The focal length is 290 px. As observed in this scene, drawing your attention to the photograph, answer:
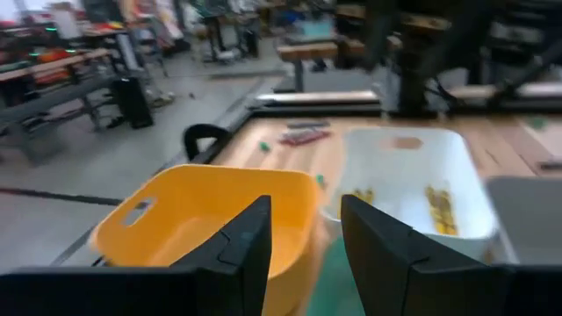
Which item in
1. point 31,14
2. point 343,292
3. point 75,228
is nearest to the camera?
point 343,292

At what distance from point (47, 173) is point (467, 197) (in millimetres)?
3195

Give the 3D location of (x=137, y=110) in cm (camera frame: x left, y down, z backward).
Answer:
(166.0, -57.4, -323.2)

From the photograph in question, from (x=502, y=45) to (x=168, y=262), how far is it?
39.1 centimetres

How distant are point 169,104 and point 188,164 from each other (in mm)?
3927

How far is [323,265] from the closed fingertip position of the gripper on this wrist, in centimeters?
14.9

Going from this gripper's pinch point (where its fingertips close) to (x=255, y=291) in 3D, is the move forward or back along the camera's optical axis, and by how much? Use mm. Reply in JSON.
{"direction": "back", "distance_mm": 40}

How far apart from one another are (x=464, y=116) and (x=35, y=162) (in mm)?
3523

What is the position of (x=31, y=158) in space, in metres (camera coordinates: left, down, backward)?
(2.396, -0.018, -2.679)

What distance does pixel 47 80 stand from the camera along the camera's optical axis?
3226 millimetres

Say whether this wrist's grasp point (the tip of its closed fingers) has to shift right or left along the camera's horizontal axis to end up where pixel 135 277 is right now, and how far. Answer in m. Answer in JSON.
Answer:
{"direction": "left", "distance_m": 0.028}

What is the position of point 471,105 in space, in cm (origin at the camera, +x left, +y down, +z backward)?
(-37.7, -10.9, -56.4)

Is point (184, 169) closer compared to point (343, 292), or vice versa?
point (343, 292)

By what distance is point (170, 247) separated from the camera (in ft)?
1.124

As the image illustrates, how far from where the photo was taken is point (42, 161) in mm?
2766

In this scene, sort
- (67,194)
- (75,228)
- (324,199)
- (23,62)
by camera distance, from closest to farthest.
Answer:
(324,199), (75,228), (67,194), (23,62)

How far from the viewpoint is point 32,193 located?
223.3cm

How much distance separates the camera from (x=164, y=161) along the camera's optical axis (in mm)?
2454

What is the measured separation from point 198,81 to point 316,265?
501.8 cm

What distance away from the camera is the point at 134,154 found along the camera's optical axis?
104.68 inches

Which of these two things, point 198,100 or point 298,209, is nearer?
point 298,209

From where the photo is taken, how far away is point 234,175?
341mm

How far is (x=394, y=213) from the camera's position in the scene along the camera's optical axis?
353mm

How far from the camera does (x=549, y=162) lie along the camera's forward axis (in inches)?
15.97

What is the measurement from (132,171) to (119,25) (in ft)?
8.158

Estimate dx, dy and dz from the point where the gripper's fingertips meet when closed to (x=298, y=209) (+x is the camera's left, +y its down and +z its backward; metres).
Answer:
(-0.008, 0.037, -0.219)

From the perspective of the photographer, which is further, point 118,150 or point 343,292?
point 118,150
